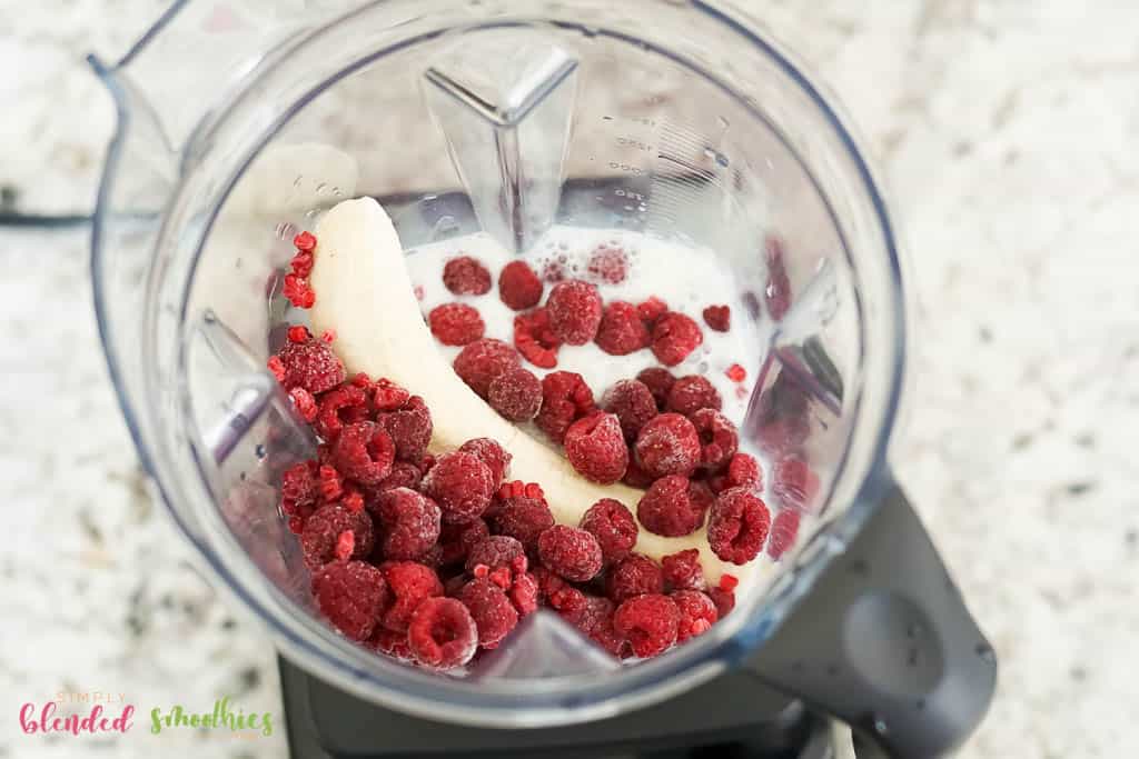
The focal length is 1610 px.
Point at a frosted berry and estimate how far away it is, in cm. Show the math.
Location: (350, 597)
Opposite edges: (330, 565), (373, 630)
Span in the image = sqrt((373 - 330)^2 + (630 - 565)^2) = 78 px
True span ≈ 2.0 cm
Distance = focal length * true span / span in the image = 1610 * 2.0 / 78 = 41.3 cm
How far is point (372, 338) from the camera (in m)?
0.463
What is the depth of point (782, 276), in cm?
46.3
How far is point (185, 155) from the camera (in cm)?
40.3
